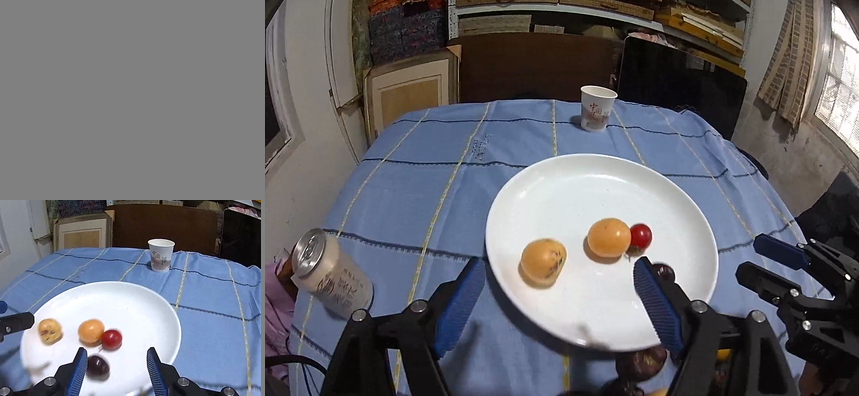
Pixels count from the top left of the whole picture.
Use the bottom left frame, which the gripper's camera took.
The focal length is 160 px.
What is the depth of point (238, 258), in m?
0.870
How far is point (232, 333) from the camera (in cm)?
24.1
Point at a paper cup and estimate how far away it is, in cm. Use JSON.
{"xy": [160, 255], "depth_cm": 39.6}
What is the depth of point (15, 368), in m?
0.226
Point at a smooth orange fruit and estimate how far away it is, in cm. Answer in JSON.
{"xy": [91, 331], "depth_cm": 23.5}
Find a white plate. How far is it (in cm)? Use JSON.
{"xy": [132, 300], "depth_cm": 31.7}
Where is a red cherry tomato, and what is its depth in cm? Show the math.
Location: (112, 338)
Endpoints: (101, 340), (122, 340)
Apparent size = 122 − 101 = 21 px
Actual size ≈ 3.0 cm
Depth = focal length × actual size ÷ apparent size = 160 × 3.0 ÷ 21 = 22.9 cm
